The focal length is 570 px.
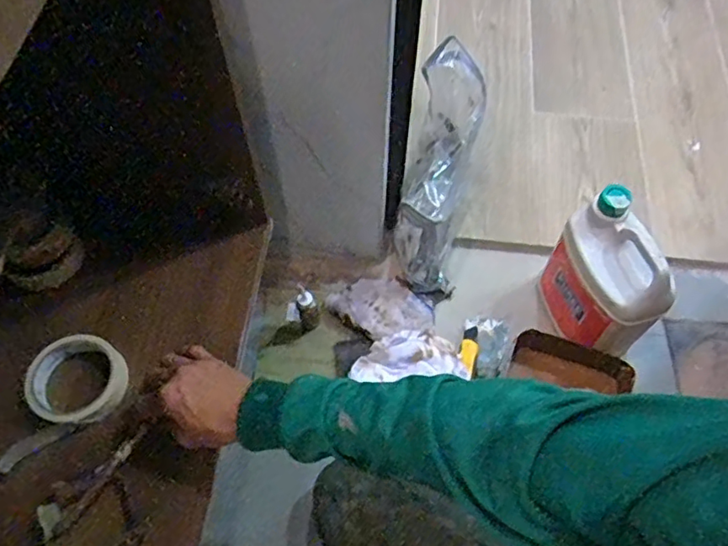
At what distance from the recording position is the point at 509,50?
129.3 centimetres

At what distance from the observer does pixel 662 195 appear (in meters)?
0.979

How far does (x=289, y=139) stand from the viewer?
0.752 meters

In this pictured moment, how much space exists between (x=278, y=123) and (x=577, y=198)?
581 mm

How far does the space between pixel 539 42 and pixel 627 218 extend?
0.707 meters

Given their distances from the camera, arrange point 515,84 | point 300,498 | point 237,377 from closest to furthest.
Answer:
point 237,377 → point 300,498 → point 515,84

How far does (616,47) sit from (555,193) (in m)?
0.438

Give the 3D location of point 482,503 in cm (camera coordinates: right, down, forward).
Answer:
(8.7, 16.9, 41.1)

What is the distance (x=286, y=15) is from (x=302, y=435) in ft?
1.375

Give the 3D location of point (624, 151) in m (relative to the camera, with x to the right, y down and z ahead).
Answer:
(0.491, -0.229, 1.078)

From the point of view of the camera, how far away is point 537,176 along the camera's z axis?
107.6 cm

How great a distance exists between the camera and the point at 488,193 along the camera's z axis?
1046 mm

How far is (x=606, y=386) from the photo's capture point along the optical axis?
82.6 cm

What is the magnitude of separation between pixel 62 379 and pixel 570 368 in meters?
0.666

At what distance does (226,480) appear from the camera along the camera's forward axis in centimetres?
77.9

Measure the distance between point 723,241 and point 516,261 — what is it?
13.98 inches

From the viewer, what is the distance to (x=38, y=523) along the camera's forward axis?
543mm

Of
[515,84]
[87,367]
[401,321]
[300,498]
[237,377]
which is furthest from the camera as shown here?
[515,84]

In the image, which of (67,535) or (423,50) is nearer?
(67,535)

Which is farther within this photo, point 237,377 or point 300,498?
point 300,498

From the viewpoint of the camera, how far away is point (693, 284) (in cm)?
95.9

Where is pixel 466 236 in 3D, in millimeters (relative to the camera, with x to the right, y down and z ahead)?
(186, -65, 1036)

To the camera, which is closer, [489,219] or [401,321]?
[401,321]
